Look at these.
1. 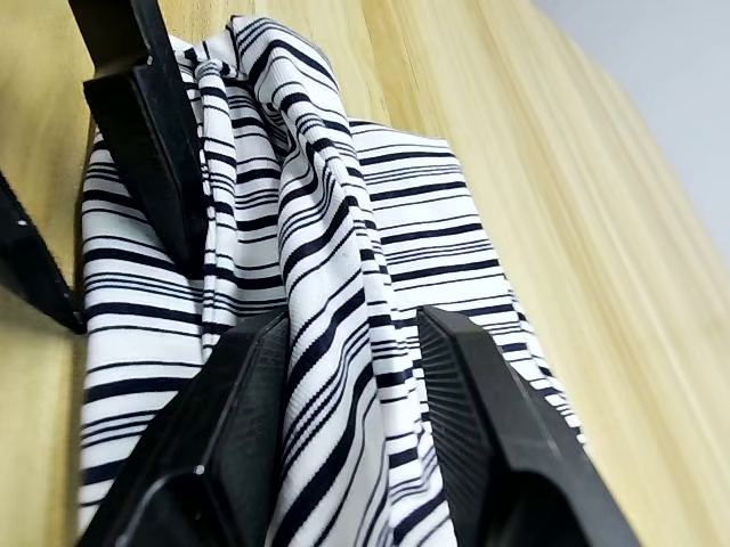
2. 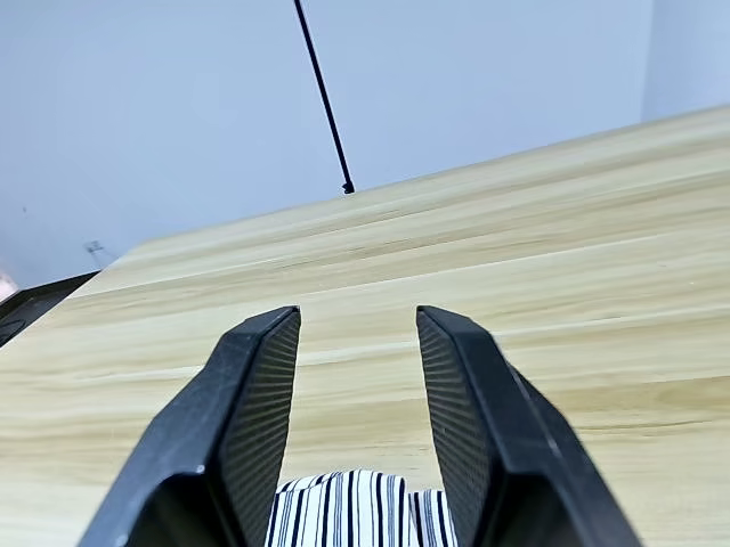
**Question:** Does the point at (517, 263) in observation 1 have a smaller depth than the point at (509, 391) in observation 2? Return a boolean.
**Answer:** false

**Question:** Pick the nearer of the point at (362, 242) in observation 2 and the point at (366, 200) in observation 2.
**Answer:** the point at (362, 242) in observation 2

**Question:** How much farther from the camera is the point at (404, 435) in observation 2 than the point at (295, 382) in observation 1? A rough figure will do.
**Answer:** 19 cm

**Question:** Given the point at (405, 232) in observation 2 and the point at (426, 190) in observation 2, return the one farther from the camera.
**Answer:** the point at (426, 190) in observation 2

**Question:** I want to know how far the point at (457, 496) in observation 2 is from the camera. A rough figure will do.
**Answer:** ~7 cm

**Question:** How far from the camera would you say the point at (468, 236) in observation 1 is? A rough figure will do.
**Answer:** ~19 cm

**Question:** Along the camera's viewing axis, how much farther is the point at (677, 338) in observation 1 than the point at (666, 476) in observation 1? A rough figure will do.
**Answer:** ~11 cm

